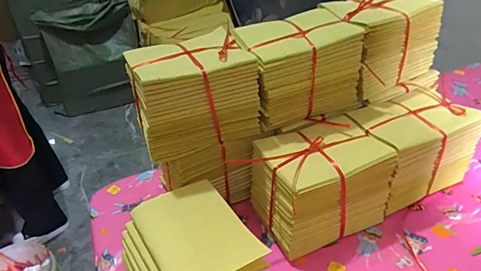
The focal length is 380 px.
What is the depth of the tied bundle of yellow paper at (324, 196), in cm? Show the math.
Edge pixels: (253, 209), (394, 149)
True size: about 22.6 cm
Apparent size = sqrt((394 - 253)^2 + (209 - 149)^2) = 153 px
Depth = focal length * true size / apparent size = 380 * 22.6 / 153 = 56.1 cm
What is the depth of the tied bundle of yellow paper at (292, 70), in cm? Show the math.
Edge pixels: (259, 78), (363, 47)
True size: about 16.9 cm
Apparent size = sqrt((363 - 259)^2 + (78 - 47)^2) = 109 px
Depth = focal length * true size / apparent size = 380 * 16.9 / 109 = 58.9 cm
